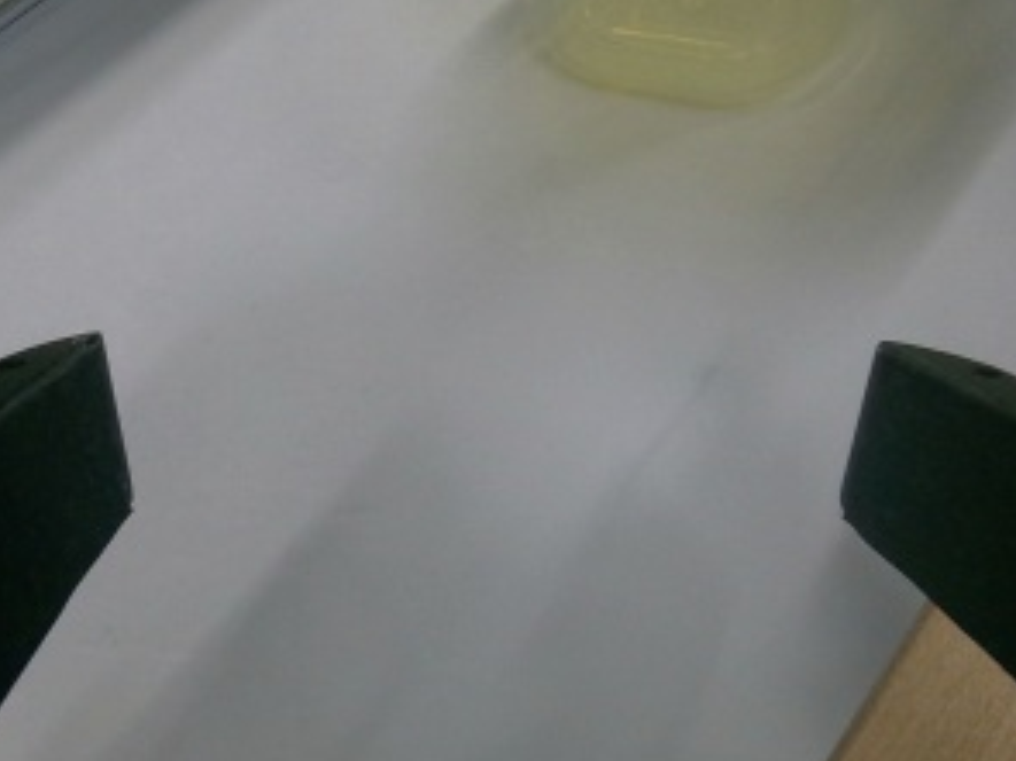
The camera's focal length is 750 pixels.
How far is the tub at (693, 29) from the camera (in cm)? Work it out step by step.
Real size ≈ 6.6 cm
Edge pixels: (538, 39), (842, 39)
Apparent size = 842 − 538 = 304 px
Depth = focal length × real size ÷ apparent size = 750 × 6.6 ÷ 304 = 16.3 cm
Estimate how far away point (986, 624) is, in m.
0.060
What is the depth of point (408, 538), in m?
0.122
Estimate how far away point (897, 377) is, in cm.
6.8
